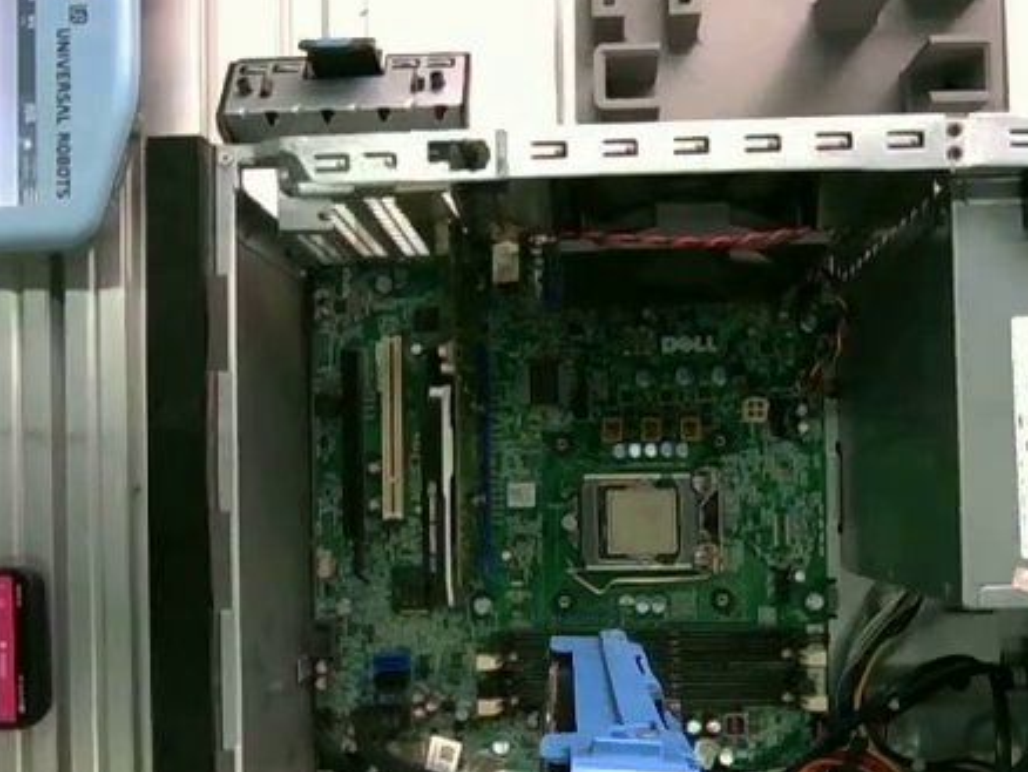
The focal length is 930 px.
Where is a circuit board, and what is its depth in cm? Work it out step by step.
Pixel: (543, 463)
Opposite edges: (316, 518), (825, 507)
Size in the image = sqrt((825 - 316)^2 + (518 - 507)^2) = 509 px
Real size: about 24.1 cm
Depth = focal length * real size / size in the image = 930 * 24.1 / 509 = 44.0 cm
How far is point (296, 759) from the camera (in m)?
0.421
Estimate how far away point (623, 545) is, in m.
0.434
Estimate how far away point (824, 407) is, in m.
0.442
